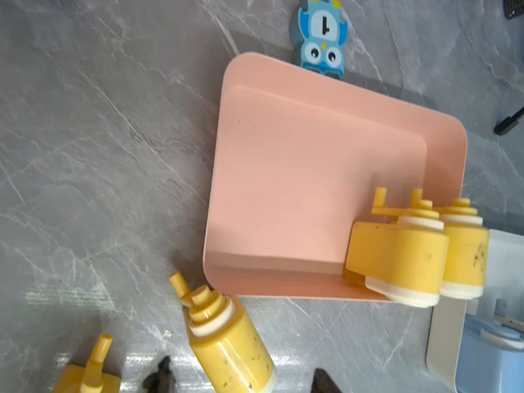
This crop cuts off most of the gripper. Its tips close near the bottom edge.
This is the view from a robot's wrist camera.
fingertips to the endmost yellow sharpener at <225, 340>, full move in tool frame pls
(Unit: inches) It's 0.5 inches to the left, 2.2 inches down and 2.7 inches forward.
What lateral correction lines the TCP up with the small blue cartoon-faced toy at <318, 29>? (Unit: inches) Looks like 2.7 inches to the right.
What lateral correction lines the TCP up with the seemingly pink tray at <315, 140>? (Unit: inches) Looks like 2.9 inches to the right.
